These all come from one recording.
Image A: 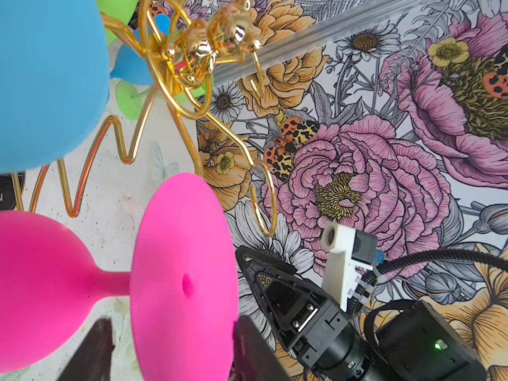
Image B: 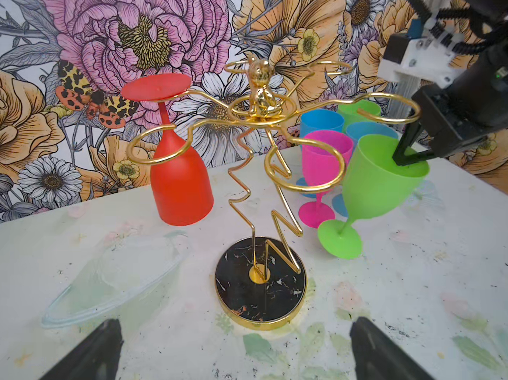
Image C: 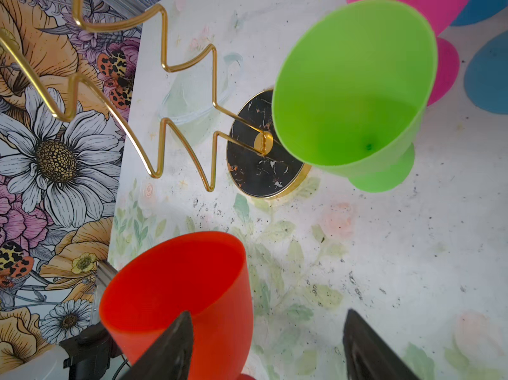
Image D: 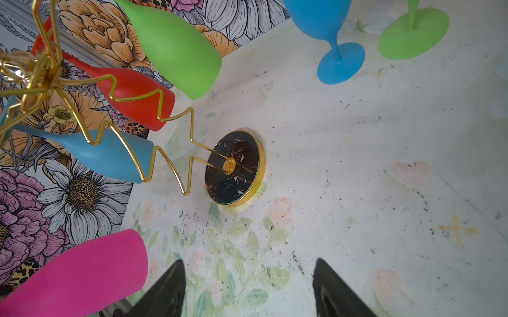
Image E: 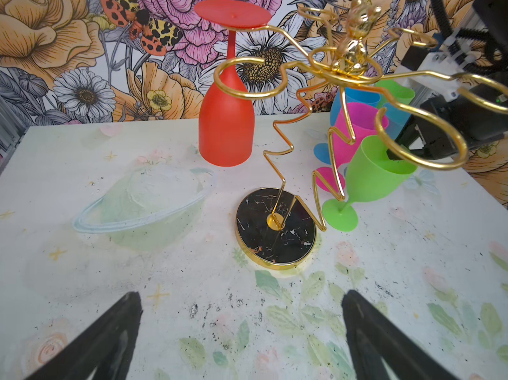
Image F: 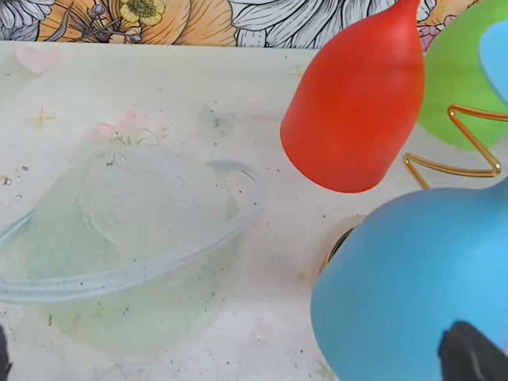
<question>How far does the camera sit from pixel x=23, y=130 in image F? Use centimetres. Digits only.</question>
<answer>45.0</answer>
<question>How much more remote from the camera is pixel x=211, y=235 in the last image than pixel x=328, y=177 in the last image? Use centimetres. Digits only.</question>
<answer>13.1</answer>
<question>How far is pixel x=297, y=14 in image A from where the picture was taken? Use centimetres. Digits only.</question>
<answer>72.2</answer>
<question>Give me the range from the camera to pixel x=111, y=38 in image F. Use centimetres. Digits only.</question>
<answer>57.1</answer>
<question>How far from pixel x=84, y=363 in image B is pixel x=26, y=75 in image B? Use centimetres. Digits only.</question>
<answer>59.3</answer>
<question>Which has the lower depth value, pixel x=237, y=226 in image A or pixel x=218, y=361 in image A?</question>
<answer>pixel x=218, y=361 in image A</answer>
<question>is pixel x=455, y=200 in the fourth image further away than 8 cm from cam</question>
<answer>Yes</answer>
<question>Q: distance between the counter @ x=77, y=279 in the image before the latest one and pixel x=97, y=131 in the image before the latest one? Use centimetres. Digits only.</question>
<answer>35.2</answer>
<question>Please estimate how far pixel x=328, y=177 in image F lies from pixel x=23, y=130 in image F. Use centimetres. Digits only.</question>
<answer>32.8</answer>
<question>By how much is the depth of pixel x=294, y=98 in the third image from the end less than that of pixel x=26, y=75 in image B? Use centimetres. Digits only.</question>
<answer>9.7</answer>
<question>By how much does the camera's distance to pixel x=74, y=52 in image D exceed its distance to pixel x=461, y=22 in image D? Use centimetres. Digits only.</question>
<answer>38.8</answer>
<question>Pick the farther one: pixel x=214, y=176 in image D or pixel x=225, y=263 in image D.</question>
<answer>pixel x=214, y=176 in image D</answer>
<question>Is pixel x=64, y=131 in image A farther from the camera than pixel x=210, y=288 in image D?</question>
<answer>No</answer>
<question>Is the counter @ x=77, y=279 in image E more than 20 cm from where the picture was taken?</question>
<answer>Yes</answer>
